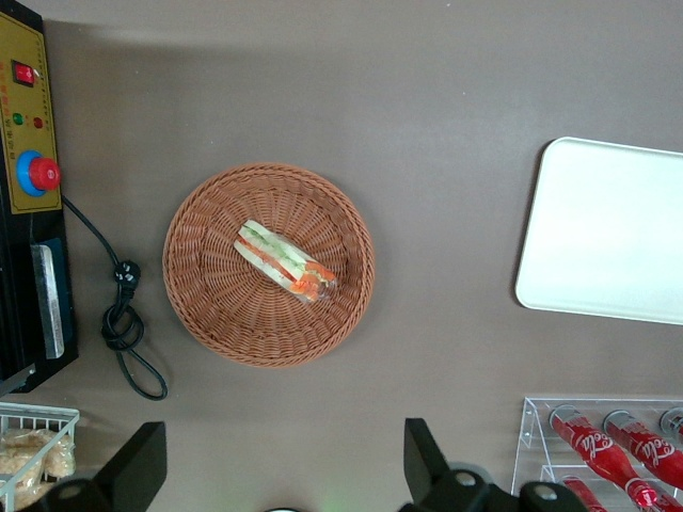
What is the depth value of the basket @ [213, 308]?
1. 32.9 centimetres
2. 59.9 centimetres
2

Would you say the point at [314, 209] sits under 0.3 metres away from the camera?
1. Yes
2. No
2

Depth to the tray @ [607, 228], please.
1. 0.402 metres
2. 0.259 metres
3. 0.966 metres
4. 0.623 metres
4

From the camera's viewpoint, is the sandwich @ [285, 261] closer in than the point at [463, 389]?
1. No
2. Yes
2

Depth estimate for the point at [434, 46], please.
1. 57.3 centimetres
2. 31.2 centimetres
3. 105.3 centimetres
1

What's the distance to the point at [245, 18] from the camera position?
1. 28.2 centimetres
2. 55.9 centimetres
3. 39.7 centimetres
2

